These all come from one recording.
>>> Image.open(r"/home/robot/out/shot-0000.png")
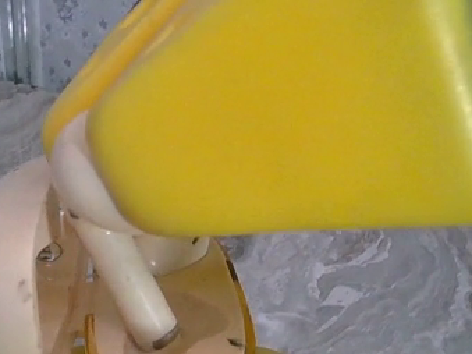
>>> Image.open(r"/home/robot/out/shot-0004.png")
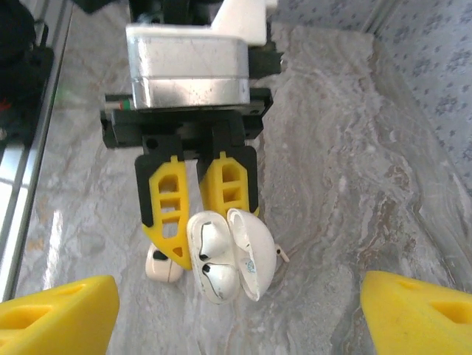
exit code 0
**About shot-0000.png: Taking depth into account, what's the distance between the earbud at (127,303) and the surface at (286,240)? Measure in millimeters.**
422 millimetres

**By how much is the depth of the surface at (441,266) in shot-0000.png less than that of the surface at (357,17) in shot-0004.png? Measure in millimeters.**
272 millimetres

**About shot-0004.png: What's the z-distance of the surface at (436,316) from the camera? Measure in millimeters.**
63 millimetres

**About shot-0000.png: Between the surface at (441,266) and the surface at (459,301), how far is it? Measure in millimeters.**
43 millimetres

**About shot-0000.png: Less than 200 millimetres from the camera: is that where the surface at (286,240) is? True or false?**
False

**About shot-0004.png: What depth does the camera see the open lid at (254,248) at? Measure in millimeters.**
139 millimetres

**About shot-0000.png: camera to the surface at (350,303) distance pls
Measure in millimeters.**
426 millimetres

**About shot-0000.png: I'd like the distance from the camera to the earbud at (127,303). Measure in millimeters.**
67 millimetres

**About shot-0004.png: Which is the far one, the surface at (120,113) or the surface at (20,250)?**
The surface at (20,250)

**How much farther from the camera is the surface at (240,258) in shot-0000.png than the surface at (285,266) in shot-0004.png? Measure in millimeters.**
65 millimetres

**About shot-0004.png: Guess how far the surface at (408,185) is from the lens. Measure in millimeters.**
508 millimetres

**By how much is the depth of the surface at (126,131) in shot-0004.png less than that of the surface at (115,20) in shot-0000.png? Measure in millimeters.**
574 millimetres

